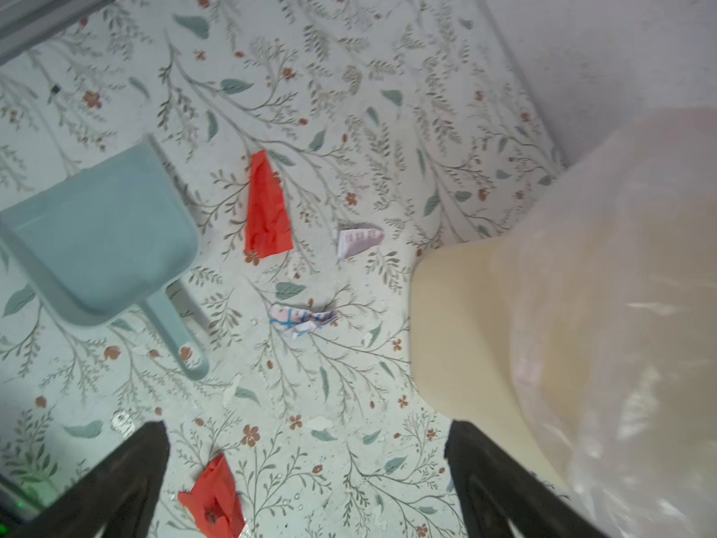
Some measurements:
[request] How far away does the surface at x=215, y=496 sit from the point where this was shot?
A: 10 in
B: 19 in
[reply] A
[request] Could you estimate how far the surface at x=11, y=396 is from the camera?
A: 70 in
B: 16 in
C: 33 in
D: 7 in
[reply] D
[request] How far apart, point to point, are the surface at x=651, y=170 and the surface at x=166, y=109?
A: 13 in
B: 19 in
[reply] A
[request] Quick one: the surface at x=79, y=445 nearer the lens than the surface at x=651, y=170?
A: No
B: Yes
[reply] A
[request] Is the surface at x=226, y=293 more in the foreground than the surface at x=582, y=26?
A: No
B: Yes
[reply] B
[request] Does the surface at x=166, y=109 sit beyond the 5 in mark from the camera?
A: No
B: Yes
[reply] B
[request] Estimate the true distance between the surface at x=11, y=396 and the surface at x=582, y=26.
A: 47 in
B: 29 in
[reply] B
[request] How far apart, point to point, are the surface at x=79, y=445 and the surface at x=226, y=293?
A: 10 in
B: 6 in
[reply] B
